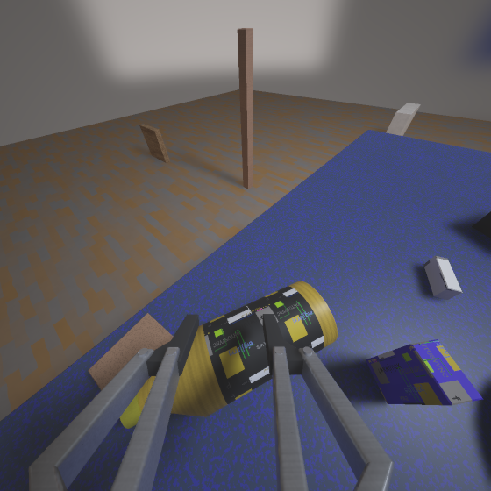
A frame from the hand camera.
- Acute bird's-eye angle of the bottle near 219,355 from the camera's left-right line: 24°
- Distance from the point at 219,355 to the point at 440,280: 285 millimetres
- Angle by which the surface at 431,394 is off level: 90°
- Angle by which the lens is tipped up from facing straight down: 41°
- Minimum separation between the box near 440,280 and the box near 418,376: 116 millimetres
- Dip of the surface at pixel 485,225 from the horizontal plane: 90°
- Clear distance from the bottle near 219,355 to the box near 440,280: 168 millimetres
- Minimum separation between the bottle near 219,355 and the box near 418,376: 41 millimetres
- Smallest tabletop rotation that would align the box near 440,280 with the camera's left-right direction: 69°
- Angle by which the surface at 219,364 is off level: 18°
